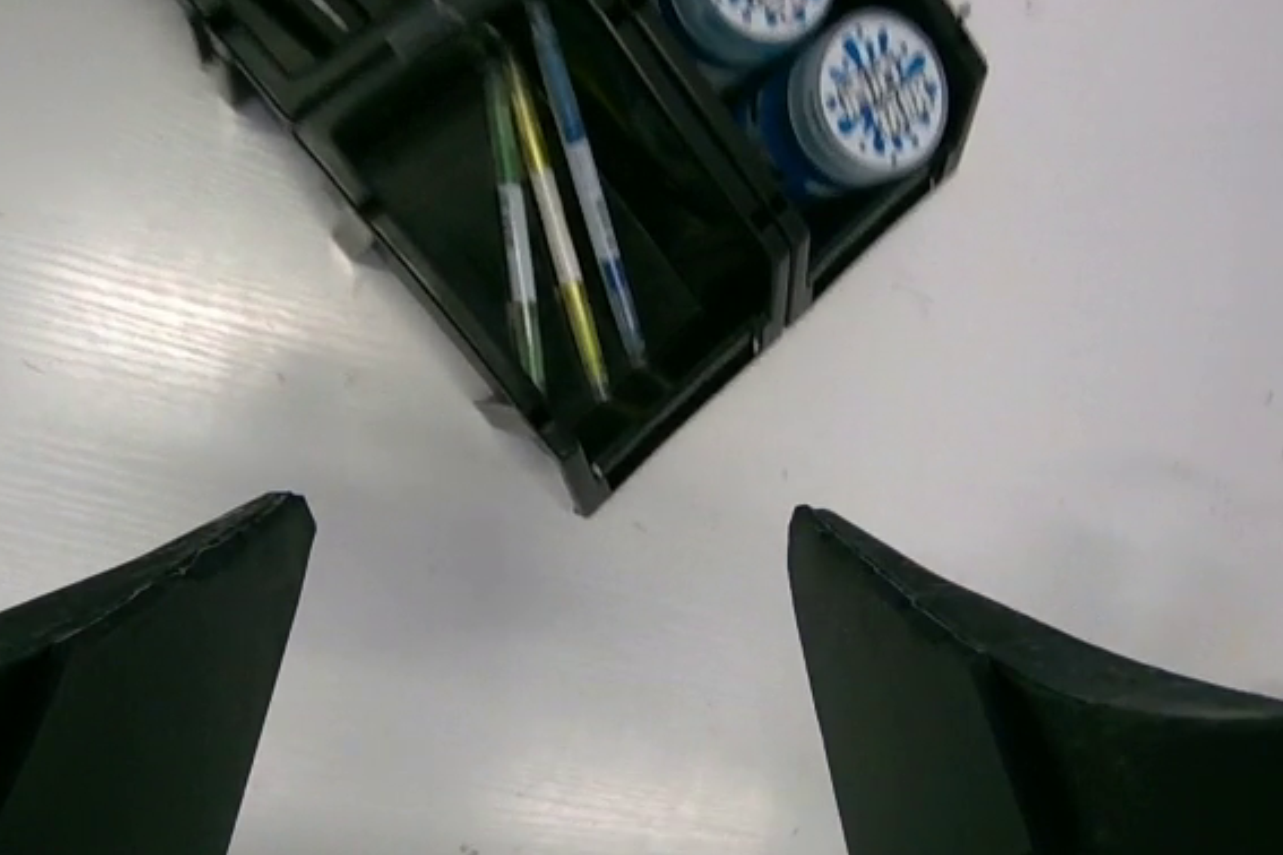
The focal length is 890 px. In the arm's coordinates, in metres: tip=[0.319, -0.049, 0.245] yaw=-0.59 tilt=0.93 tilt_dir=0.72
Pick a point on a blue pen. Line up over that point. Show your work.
Blue pen: pixel (546, 39)
Spot straight below the gripper: (382, 461)
Gap right in the picture ≈ 0.051 m
Gap up in the picture ≈ 0.159 m
Picture right, in the arm's axes = (cos(yaw), sin(yaw)) = (cos(-0.59), sin(-0.59)) = (0.831, -0.556)
Picture up, in the arm's axes = (-sin(yaw), cos(yaw)) = (0.556, 0.831)
Move = gap right * picture right + gap up * picture up = 0.051 * (0.831, -0.556) + 0.159 * (0.556, 0.831) = (0.131, 0.104) m
Target = tip + move = (0.319, -0.049) + (0.131, 0.104) = (0.450, 0.055) m
Distance to move = sqrt(0.131^2 + 0.104^2) = 0.167 m
Lined up before the move (within 0.02 m)? 0.167 >= 0.02, so no
